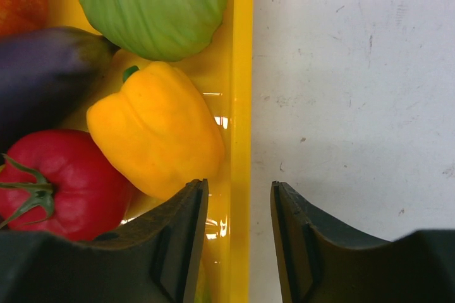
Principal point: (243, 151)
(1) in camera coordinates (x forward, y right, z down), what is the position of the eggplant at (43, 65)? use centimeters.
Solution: (16.8, -12.4, -5.3)
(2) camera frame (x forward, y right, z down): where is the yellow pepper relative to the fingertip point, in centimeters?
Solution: (0.8, -4.9, -3.2)
